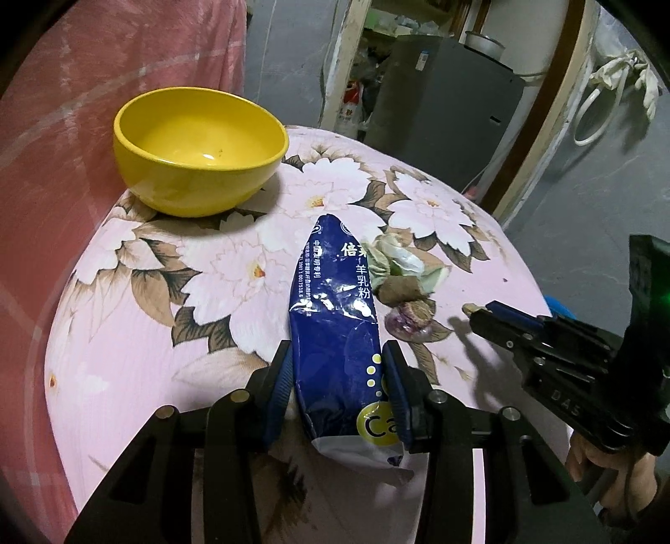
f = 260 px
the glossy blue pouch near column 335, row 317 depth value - 4.8 in
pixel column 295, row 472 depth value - 3.6 in
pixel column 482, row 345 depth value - 7.0 in
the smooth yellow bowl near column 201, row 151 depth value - 7.7 in
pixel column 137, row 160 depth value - 3.8 in
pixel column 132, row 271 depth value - 4.6 in
